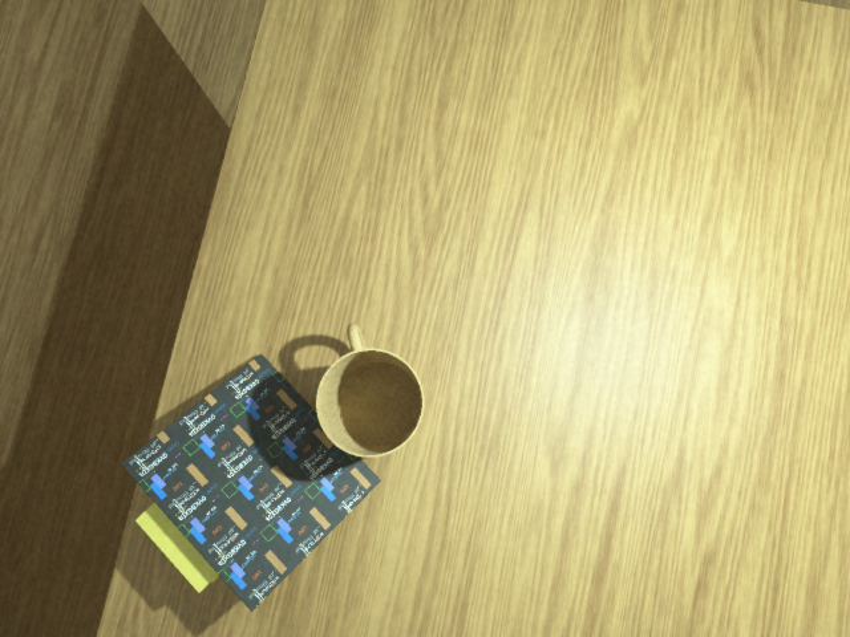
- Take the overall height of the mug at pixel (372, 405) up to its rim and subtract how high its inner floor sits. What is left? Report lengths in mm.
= 100
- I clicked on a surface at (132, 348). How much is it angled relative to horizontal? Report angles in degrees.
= 90
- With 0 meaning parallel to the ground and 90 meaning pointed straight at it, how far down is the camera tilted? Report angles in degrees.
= 82
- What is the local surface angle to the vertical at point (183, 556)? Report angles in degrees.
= 90
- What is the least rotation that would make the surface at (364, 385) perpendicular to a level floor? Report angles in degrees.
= 90
